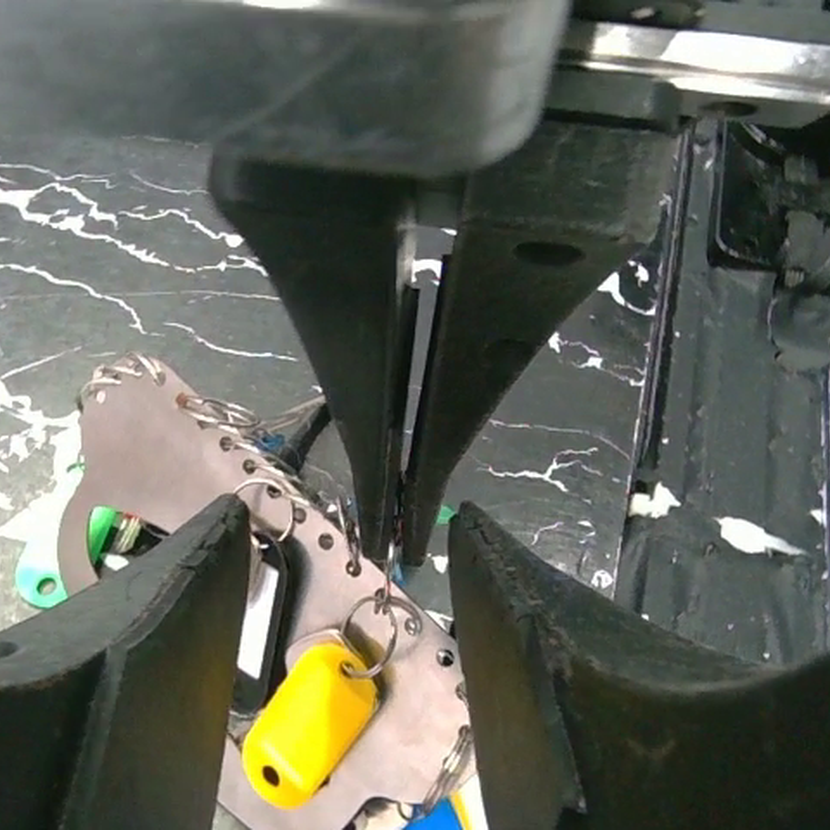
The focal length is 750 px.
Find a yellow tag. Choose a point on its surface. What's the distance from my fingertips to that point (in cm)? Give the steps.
Where the fingertips would meet: pixel (346, 511), depth ≈ 14.9 cm
Yellow tag: pixel (313, 718), depth ≈ 17.4 cm
Forward = object depth - fingertip depth = 17.4 - 14.9 = 2.5 cm
Right of the fingertips ≈ -0.8 cm
Down from the fingertips ≈ 5.1 cm
Distance = sqrt(forward^2 + right^2 + down^2) = sqrt(2.5^2 + (-0.8)^2 + 5.1^2) = 5.7 cm
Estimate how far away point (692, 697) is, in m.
0.042
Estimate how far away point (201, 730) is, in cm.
10.4
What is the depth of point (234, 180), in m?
0.084
